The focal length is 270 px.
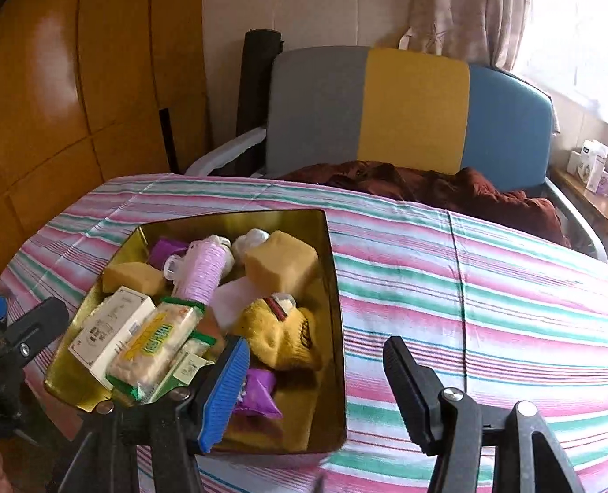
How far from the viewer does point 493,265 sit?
12.93 inches

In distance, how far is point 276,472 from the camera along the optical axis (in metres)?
0.15

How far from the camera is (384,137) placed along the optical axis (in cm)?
87.5

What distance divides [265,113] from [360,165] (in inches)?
24.43

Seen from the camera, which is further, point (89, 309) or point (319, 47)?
point (319, 47)

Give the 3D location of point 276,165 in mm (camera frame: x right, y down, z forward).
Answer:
(-113, -331, 1072)

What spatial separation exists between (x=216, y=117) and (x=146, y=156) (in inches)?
20.62

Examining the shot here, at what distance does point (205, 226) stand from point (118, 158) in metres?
0.86

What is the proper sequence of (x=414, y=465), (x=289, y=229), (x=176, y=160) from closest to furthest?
1. (x=414, y=465)
2. (x=289, y=229)
3. (x=176, y=160)

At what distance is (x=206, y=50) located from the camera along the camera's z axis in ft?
3.67

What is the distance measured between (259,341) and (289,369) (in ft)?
0.12

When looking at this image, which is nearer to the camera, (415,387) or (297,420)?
(415,387)

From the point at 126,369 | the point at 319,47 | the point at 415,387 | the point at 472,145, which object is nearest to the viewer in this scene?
the point at 415,387

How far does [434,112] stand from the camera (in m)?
0.78

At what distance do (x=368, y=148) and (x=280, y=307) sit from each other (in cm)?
84.4

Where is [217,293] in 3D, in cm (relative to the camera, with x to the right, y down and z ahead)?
(-9.2, 4.9, 27.2)

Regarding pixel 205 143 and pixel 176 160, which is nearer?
pixel 176 160

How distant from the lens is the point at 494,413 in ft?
0.19

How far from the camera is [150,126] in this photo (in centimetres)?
97.2

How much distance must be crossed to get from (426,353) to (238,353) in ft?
0.65

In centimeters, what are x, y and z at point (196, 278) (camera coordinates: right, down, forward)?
(-10.4, 3.0, 24.7)

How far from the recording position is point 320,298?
28.8 cm

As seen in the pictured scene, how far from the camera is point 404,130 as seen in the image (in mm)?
841
